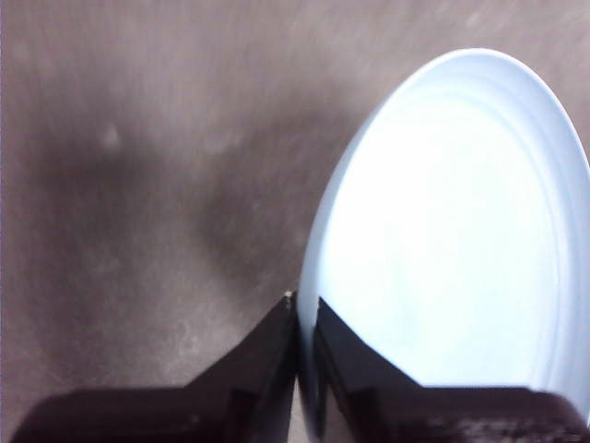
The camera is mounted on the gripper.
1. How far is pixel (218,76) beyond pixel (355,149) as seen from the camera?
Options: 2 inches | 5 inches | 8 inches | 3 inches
8 inches
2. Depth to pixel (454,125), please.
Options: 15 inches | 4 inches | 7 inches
7 inches
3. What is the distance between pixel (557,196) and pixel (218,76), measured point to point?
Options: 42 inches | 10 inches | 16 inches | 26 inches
10 inches
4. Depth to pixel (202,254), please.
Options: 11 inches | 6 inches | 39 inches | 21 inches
11 inches
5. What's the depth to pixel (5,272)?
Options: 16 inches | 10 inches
10 inches
